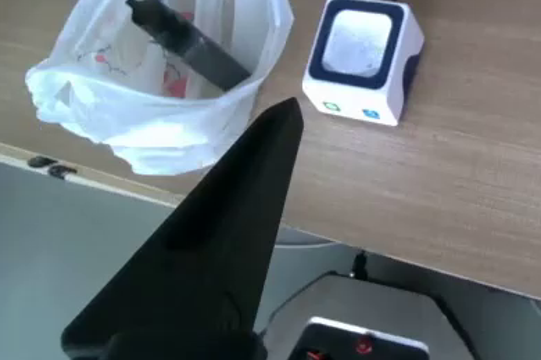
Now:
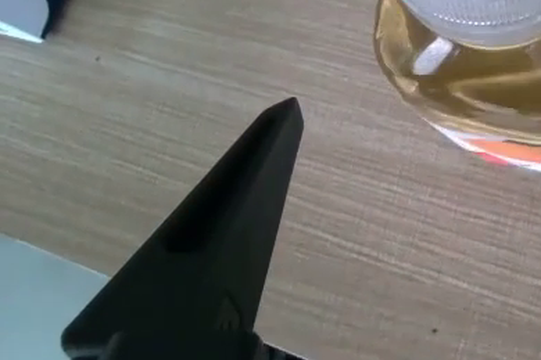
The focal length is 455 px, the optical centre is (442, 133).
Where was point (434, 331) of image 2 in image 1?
out of view
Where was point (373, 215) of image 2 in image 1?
out of view
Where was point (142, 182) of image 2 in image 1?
[483, 214]
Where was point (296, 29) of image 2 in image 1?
out of view
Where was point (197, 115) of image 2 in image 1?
[517, 171]
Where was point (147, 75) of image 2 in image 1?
[475, 146]
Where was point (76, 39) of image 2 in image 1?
[417, 123]
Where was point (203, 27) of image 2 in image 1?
[510, 116]
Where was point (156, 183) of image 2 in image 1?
[494, 214]
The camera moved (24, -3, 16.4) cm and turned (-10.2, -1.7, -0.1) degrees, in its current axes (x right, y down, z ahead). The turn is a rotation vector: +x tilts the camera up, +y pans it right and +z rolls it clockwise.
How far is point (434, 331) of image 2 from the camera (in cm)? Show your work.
Same point in image 1: out of view, so can't triangulate
Depth by eye ≈ 23.4 cm
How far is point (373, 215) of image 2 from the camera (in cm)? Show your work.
Same point in image 1: out of view, so can't triangulate
Depth by eye ≈ 24.9 cm
